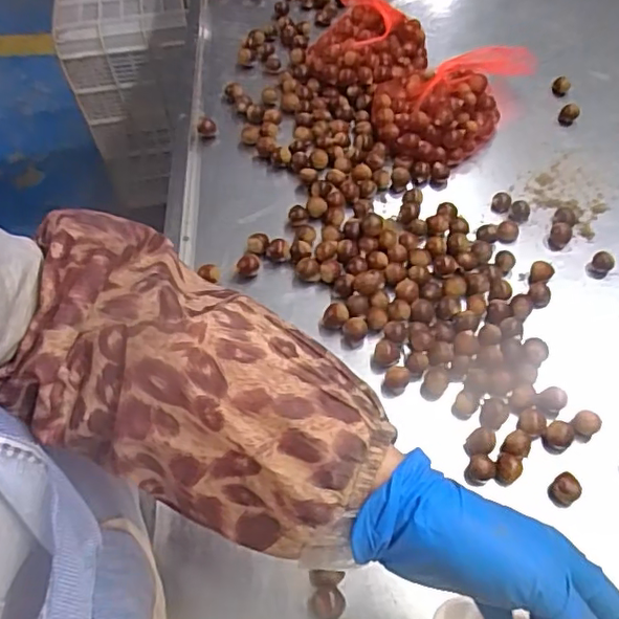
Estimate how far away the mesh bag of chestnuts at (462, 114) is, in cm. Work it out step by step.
Edges: (372, 126), (534, 67)
Actual size ≈ 21.6 cm
Size in pixels = √((534 - 372)² + (126 - 67)²) = 172 px
Focal length ≈ 590 px
Depth = focal length · actual size / size in pixels = 590 · 21.6 / 172 = 74.1 cm
